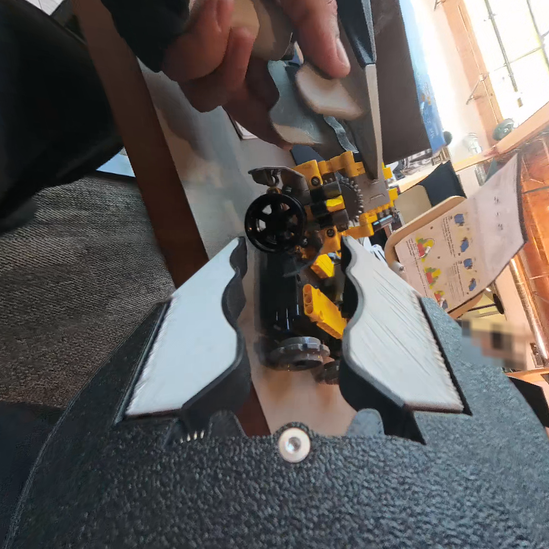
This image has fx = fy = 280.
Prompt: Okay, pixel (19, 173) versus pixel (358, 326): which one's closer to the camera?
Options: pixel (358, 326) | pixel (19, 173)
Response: pixel (358, 326)

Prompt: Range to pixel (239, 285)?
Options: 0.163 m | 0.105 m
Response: 0.105 m

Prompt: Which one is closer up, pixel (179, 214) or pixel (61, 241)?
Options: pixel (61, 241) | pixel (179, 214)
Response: pixel (179, 214)

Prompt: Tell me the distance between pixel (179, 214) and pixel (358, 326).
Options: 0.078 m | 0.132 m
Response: 0.132 m

